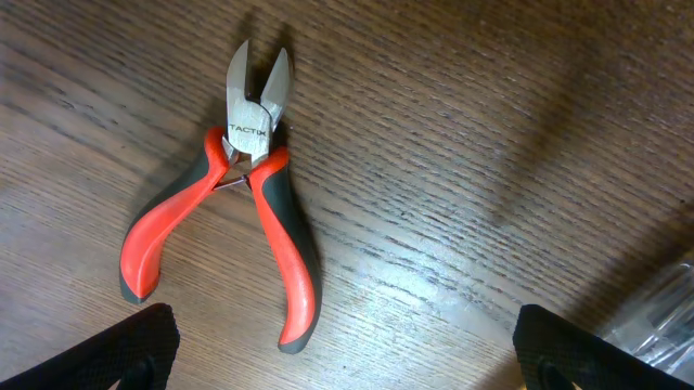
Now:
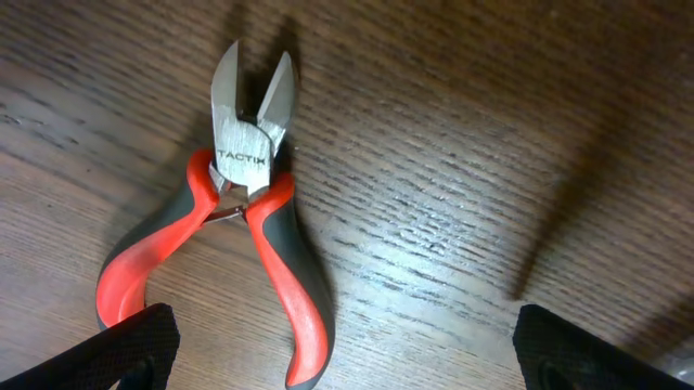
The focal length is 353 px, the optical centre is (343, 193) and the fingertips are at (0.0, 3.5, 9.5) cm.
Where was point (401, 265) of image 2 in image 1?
[378, 232]
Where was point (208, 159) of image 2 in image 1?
[222, 133]
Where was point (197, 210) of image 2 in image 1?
[211, 174]
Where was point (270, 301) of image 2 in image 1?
[267, 268]
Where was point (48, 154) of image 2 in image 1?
[93, 133]
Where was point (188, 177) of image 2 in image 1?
[205, 145]
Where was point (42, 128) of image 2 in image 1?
[92, 111]
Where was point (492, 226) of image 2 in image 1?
[451, 196]
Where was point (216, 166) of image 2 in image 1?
[227, 137]
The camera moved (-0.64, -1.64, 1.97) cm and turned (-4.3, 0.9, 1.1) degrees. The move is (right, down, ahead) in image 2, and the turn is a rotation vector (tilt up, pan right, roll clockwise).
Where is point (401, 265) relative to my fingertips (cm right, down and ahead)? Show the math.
In image 1: (378, 232)
Lens distortion: small
With the camera's turn undone = (378, 232) rotated by (4.3, -0.9, -1.1) degrees = (373, 205)
Shift in y = 205 − 265 = -60 px
Pixels from centre = 205 − 193 = 12 px
Depth = (focal length × move down − pixels from centre × move ahead) ÷ shift = (353 × (-1.64) − 12 × 1.97) ÷ (-60) = (-578.92 − 23.64) ÷ (-60) = -602.56 ÷ (-60) = 10.0 cm
Right of the camera = (x − centre x) × depth ÷ focal length = (401 − 343) × 10.0 ÷ 353 = 1.6 cm
Down from the camera = (y − centre y) × depth ÷ focal length = (265 − 193) × 10.0 ÷ 353 = 2.0 cm
From the fingertips = (right, down, depth) − fingertips = (1.6, 2.0, 10.0) − (0.0, 3.5, 9.5) = (1.6, -1.5, 0.5) cm
If I closed now, would that point be between the fingertips? maybe
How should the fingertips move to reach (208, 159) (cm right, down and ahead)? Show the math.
In image 1: (222, 133)
Lens distortion: small
With the camera's turn undone = (222, 133) rotated by (4.3, -0.9, -1.1) degrees = (212, 107)
Shift in y = 107 − 159 = -52 px
Pixels from centre = 107 − 193 = -86 px
Depth = (focal length × move down − pixels from centre × move ahead) ÷ shift = (353 × (-1.64) − (-86) × 1.97) ÷ (-52) = (-578.92 − (-169.42)) ÷ (-52) = -409.5 ÷ (-52) = 7.9 cm
Right of the camera = (x − centre x) × depth ÷ focal length = (208 − 343) × 7.9 ÷ 353 = -3.0 cm
Down from the camera = (y − centre y) × depth ÷ focal length = (159 − 193) × 7.9 ÷ 353 = -0.8 cm
From the fingertips = (right, down, depth) − fingertips = (-3.0, -0.8, 7.9) − (0.0, 3.5, 9.5) = (-3.0, -4.3, -1.6) cm
If I closed now, would that point be between the fingertips? no
